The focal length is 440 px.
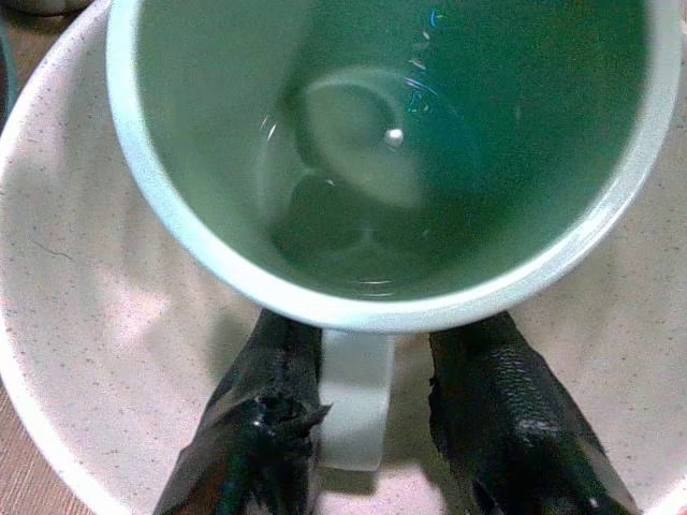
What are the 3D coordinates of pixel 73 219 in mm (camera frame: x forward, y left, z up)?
(107, 67, 9)

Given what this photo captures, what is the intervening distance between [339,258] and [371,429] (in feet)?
0.157

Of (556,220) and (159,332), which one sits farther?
(159,332)

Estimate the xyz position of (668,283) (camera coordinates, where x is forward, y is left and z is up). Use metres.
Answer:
(0.108, -0.080, -0.007)

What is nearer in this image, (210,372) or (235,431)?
(235,431)

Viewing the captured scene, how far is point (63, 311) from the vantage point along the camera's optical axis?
0.333 ft

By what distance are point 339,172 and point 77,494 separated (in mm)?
92

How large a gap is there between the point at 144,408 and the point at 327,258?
0.059 m

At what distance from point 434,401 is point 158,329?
0.261 feet

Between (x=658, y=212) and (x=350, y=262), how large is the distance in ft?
0.270

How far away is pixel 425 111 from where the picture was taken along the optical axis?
117 millimetres

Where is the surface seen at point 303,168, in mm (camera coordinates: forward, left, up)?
(119, 11, 23)

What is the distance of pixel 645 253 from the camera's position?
0.113 meters

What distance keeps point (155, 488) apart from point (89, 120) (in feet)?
0.287

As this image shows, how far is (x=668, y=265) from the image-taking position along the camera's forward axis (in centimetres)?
10.9

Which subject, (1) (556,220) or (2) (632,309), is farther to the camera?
(2) (632,309)

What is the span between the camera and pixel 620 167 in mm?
57

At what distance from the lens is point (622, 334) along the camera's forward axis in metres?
0.110

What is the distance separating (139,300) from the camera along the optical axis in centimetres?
11.9

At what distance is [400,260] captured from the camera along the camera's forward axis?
0.377 ft

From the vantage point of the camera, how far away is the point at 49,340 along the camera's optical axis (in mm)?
96
